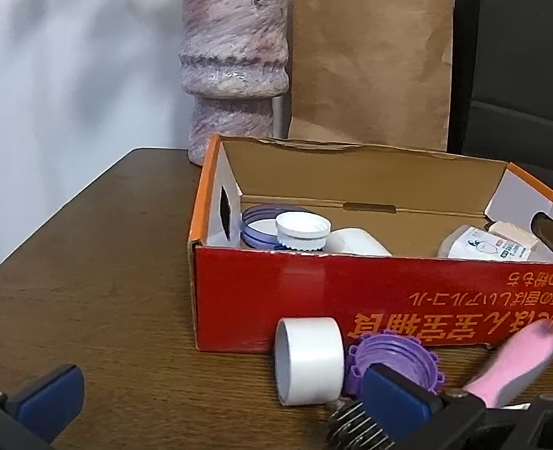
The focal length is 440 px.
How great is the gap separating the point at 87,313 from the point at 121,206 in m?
0.176

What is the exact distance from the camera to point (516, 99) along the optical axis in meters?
0.458

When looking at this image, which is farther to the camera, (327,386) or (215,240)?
(215,240)

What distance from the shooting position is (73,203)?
0.420 meters

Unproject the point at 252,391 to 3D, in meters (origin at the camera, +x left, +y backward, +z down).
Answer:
(0.011, -0.219, 0.088)

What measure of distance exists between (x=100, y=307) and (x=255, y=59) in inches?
12.62

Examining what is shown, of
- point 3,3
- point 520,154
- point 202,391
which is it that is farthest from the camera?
point 3,3

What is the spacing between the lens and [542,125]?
46.5 centimetres

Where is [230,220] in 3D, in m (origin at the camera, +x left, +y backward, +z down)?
(0.036, -0.340, -0.003)

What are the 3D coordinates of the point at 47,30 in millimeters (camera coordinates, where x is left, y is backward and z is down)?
(345, -566, -313)

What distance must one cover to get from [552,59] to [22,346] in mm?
610

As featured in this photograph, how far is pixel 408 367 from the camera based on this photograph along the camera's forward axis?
21.3 centimetres

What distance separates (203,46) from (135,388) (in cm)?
37.6

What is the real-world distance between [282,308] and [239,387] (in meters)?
0.048

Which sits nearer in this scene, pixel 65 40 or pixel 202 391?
pixel 202 391

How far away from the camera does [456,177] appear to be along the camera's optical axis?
1.465 feet

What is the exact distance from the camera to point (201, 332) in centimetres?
23.4

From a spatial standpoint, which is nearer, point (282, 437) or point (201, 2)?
point (282, 437)

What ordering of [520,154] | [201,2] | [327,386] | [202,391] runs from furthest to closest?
[520,154]
[201,2]
[202,391]
[327,386]

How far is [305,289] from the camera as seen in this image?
0.223 m

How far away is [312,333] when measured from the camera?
0.651 ft

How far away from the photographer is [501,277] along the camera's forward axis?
0.752 ft

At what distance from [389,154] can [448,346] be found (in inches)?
8.91
